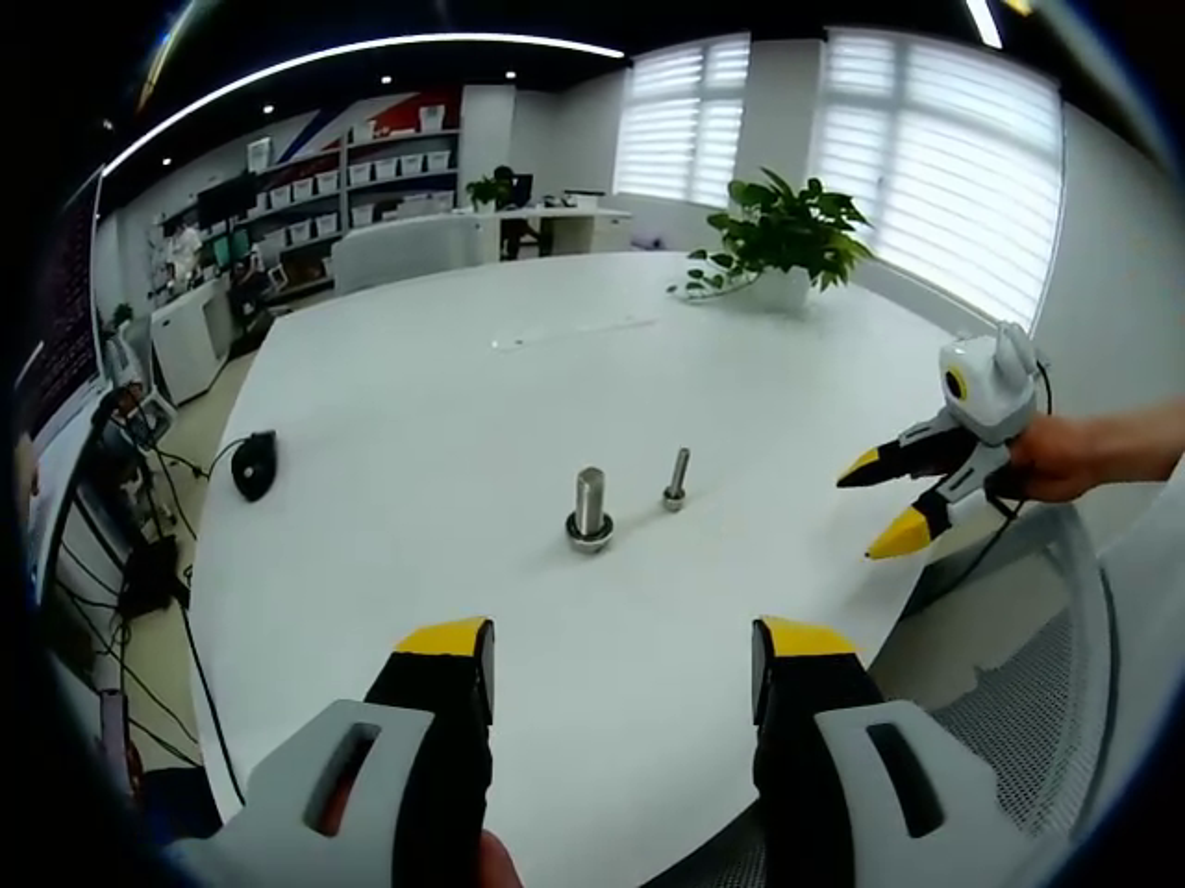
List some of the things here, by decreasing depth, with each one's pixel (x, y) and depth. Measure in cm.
white storage bin: [437, 161]; 303.1 cm
white storage bin: [361, 215]; 290.2 cm
white storage bin: [411, 163]; 288.8 cm
white storage bin: [384, 169]; 274.9 cm
white storage bin: [326, 224]; 271.5 cm
green potted plant: [484, 191]; 236.3 cm
green potted plant: [780, 241]; 77.8 cm
small metal bolt: [673, 496]; 33.3 cm
small metal bolt: [587, 528]; 28.6 cm

